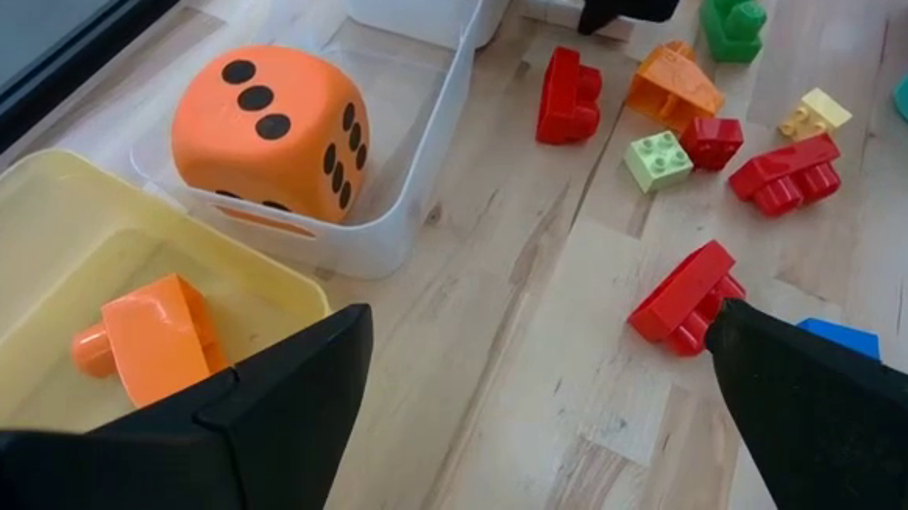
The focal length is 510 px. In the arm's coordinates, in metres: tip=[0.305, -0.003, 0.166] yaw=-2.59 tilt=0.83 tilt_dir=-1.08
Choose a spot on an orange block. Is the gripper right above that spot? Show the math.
Orange block: pixel (147, 337)
Going straight down, the gripper lands at: (492, 426)
Offset right in the picture ~ -0.175 m
Offset up in the picture ~ 0.035 m
Picture right, in the arm's axes = (cos(yaw), sin(yaw)) = (cos(-2.59), sin(-2.59)) = (-0.852, -0.524)
Picture up, in the arm's axes = (-sin(yaw), cos(yaw)) = (0.524, -0.852)
Move = offset right * picture right + offset up * picture up = -0.175 * (-0.852, -0.524) + 0.035 * (0.524, -0.852) = (0.167, 0.062) m
New position = tip + move = (0.305, -0.003) + (0.167, 0.062) = (0.472, 0.059) m
Length of the move = sqrt(0.167**2 + 0.062**2) = 0.178 m
Lined up (within 0.02 m)? 0.178 >= 0.02, so no
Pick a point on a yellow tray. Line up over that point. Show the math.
Yellow tray: pixel (55, 261)
Going straight down, the gripper lands at: (492, 426)
Offset right in the picture ~ -0.259 m
Offset up in the picture ~ 0.087 m
Picture right, in the arm's axes = (cos(yaw), sin(yaw)) = (cos(-2.59), sin(-2.59)) = (-0.852, -0.524)
Picture up, in the arm's axes = (-sin(yaw), cos(yaw)) = (0.524, -0.852)
Move = offset right * picture right + offset up * picture up = -0.259 * (-0.852, -0.524) + 0.087 * (0.524, -0.852) = (0.266, 0.062) m
New position = tip + move = (0.305, -0.003) + (0.266, 0.062) = (0.571, 0.059) m
Length of the move = sqrt(0.266**2 + 0.062**2) = 0.273 m
Lined up to begin with (within 0.02 m)? 0.273 >= 0.02, so no
